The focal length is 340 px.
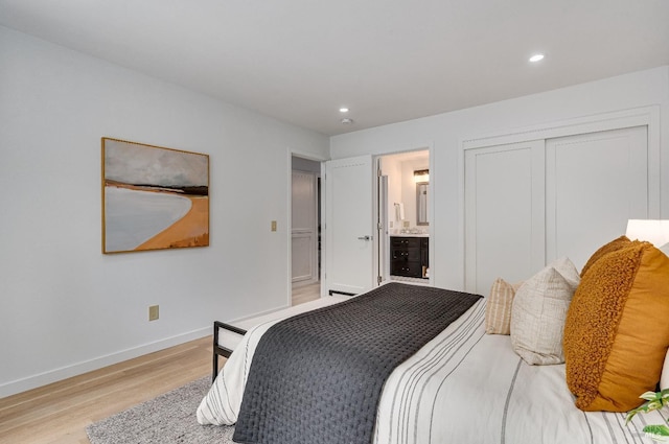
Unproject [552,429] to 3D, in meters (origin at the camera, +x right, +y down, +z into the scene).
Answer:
(0.62, 0.59, 0.96)

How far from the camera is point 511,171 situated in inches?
139

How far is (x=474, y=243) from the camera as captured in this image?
3.74 metres

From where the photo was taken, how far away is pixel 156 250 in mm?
2959

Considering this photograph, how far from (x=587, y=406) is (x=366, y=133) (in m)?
3.97

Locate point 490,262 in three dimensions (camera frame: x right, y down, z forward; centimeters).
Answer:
(169, 44, 364)

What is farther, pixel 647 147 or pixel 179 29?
pixel 647 147

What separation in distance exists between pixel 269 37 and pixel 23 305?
245 cm

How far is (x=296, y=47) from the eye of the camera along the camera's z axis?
242cm

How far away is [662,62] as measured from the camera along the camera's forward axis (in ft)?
8.88

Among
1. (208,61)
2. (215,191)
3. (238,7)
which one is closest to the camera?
(238,7)

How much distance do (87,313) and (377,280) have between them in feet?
10.2

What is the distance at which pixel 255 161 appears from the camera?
382 centimetres

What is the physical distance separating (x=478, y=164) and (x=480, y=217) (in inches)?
23.1

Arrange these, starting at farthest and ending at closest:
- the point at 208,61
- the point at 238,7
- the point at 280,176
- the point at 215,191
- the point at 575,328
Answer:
the point at 280,176
the point at 215,191
the point at 208,61
the point at 238,7
the point at 575,328

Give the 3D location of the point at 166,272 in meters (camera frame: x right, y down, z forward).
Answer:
(-1.52, 0.45, 3.05)

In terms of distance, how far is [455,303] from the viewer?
2.19 m

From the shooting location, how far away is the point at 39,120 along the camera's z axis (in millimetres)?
2332

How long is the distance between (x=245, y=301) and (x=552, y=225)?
3265mm

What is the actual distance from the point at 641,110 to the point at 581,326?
2826mm

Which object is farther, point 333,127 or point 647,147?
point 333,127

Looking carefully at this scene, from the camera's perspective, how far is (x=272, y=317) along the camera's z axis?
1.96 m

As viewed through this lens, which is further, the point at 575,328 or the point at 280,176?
the point at 280,176
